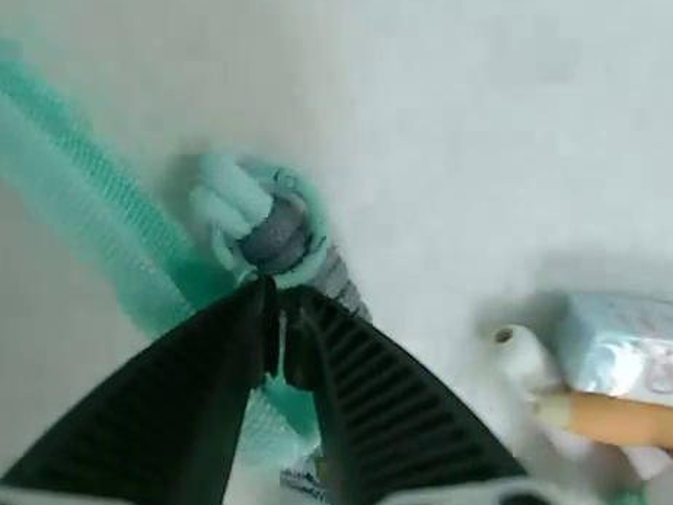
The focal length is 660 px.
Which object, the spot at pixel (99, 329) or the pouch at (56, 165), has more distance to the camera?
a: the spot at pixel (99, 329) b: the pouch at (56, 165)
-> a
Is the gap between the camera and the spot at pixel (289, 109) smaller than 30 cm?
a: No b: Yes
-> b
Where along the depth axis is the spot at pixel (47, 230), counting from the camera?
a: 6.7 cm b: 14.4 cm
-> b
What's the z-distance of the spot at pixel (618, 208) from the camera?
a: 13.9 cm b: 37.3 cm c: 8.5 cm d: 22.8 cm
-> a
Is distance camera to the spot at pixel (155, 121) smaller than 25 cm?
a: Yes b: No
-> a
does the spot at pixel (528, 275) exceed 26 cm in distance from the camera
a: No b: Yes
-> a
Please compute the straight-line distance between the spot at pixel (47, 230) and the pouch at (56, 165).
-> 2.2 cm
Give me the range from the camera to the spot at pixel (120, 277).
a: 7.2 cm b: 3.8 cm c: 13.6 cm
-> c
